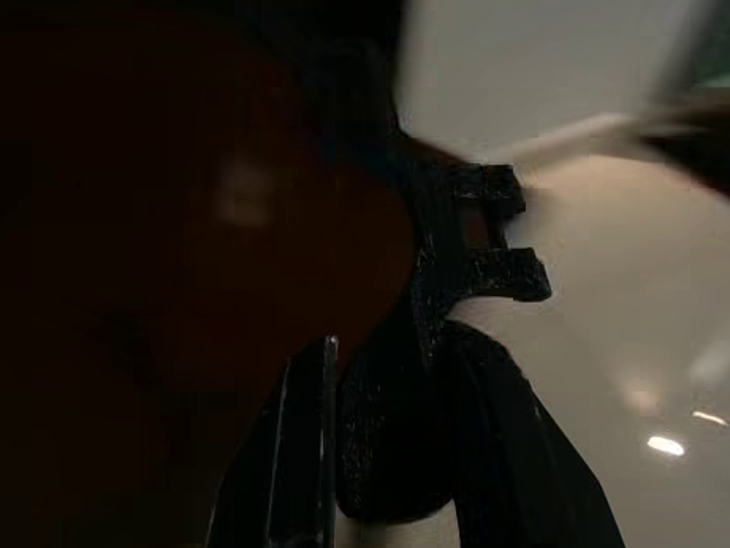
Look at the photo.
Which sits in front relative to the camera, the surface at <404, 173> or the surface at <319, 540>? Reply in plain English.
I'd say the surface at <319, 540>.

Between the surface at <621, 545> and the surface at <319, 540>, what's the distance? Reply in plain English.
Straight line: 3.4 cm.

From the camera's point of view, is the surface at <301, 418> or the surface at <404, 171> farther away? Reply in plain English.
My answer is the surface at <404, 171>.

How far from the camera would you say the surface at <621, 545> is? Reply in plain English.
Around 7.4 cm.

The surface at <504, 469> closer than 3 cm to the lens?
No

distance from camera to the surface at <219, 529>? Reply in plain English.
I'd say 7.1 cm.

